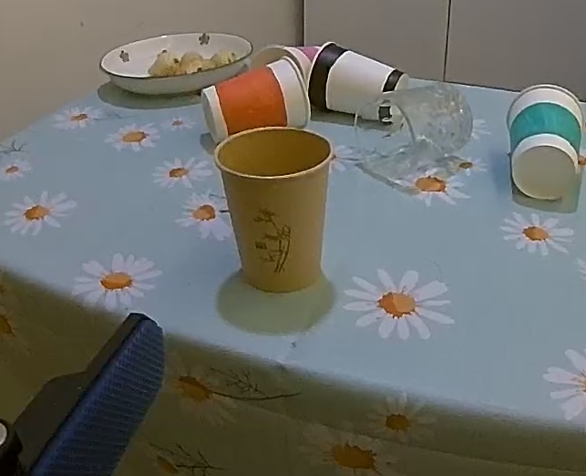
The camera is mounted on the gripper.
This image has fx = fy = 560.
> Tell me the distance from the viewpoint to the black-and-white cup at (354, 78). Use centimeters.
55 cm
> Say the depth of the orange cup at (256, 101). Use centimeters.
51 cm
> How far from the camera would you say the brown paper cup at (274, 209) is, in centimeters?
31 cm
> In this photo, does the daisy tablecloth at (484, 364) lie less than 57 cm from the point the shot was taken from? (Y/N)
Y
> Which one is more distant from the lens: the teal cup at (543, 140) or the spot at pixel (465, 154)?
the spot at pixel (465, 154)
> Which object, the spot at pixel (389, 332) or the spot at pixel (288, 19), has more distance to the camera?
the spot at pixel (288, 19)
